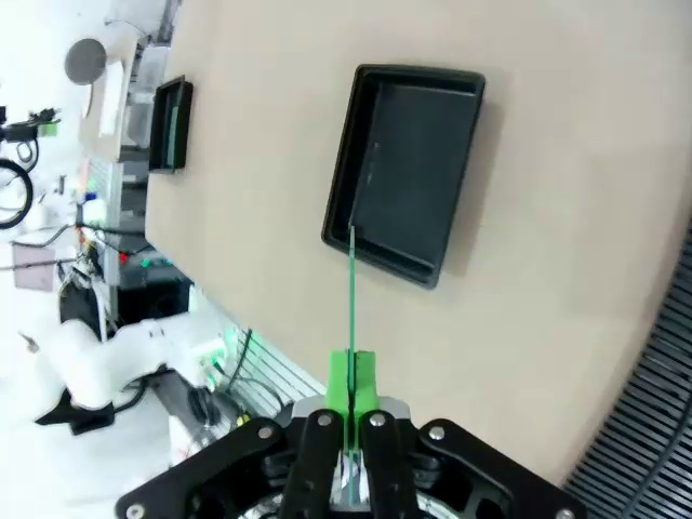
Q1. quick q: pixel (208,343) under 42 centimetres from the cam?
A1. No.

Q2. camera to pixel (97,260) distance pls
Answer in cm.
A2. 170.2 centimetres.

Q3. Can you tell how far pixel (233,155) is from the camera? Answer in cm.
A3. 55.8 centimetres.

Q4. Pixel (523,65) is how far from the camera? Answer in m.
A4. 0.273 metres.

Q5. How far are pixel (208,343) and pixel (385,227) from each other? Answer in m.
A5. 0.625 metres.

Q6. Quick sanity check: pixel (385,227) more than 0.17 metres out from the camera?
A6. Yes.

